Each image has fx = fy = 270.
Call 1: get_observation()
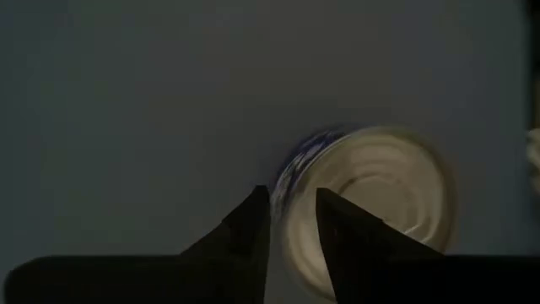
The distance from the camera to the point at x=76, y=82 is 124 mm.
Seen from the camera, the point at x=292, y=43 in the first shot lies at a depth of 141 mm.
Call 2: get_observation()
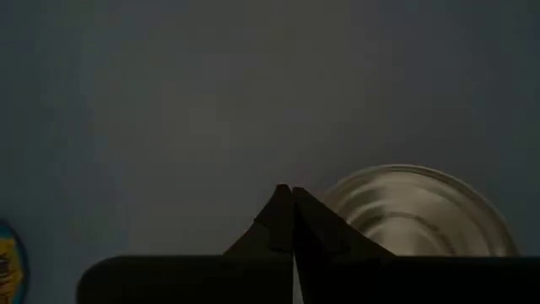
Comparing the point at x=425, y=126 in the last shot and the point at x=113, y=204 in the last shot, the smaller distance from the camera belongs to the point at x=425, y=126 in the last shot.
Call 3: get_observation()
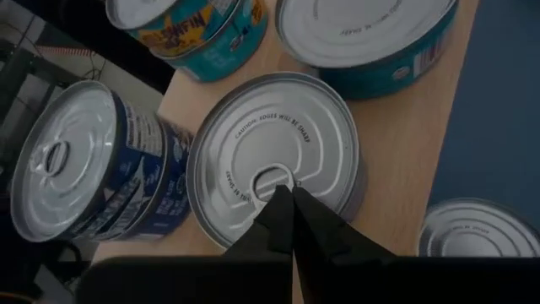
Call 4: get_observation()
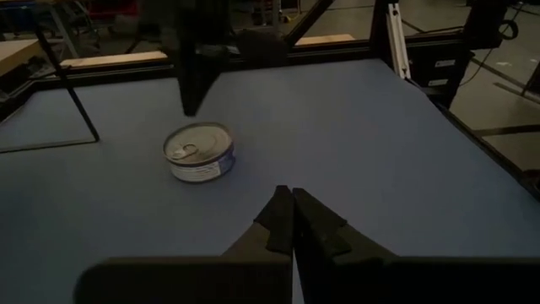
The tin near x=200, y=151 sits 321 mm from the camera.
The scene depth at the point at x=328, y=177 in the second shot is 156 mm.
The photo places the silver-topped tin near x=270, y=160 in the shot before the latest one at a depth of 118 mm.
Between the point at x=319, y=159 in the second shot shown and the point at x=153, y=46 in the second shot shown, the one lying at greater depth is the point at x=153, y=46 in the second shot shown.
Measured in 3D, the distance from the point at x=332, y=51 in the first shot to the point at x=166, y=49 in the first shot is 84 mm.
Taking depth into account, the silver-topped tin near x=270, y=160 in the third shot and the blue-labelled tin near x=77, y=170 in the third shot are 93 mm apart.
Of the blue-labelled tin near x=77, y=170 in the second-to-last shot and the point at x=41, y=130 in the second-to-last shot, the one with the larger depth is the point at x=41, y=130 in the second-to-last shot.
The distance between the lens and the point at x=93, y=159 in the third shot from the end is 188 mm.
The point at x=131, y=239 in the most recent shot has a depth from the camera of 270 mm.
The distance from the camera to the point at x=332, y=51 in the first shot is 146 mm.
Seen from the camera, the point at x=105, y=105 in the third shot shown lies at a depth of 132 mm.
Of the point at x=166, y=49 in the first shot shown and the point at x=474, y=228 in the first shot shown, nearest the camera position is the point at x=166, y=49 in the first shot shown.
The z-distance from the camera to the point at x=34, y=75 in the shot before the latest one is 1813 mm.
